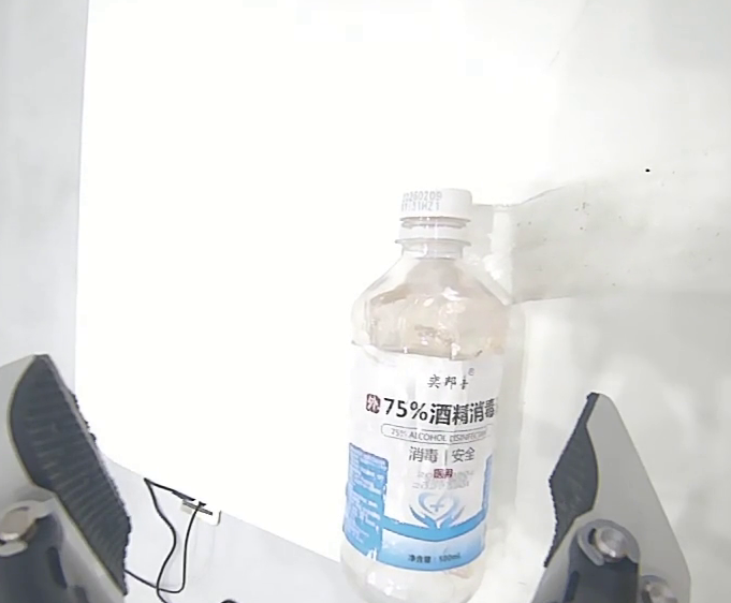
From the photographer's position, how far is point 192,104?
0.974 ft

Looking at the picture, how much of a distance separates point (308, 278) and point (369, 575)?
152mm

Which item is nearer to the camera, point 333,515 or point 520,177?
point 520,177

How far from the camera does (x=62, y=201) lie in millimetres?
1145

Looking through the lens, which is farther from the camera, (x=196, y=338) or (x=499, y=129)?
(x=196, y=338)

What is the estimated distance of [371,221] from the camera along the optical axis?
26.6 centimetres

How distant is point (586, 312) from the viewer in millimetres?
232

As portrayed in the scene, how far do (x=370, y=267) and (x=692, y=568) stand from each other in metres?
0.203

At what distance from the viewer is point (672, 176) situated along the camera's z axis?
0.219 metres

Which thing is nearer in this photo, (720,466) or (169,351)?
(720,466)

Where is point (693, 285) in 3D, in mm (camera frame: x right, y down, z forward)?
(133, -6, 217)

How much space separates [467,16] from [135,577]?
4.521ft

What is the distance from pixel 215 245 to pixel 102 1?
16.4 centimetres

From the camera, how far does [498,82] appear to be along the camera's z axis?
0.789ft

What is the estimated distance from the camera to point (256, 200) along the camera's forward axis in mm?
288

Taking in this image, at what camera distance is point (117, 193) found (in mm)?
322

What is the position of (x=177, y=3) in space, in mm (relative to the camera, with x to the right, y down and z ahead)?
(-104, -165, 296)

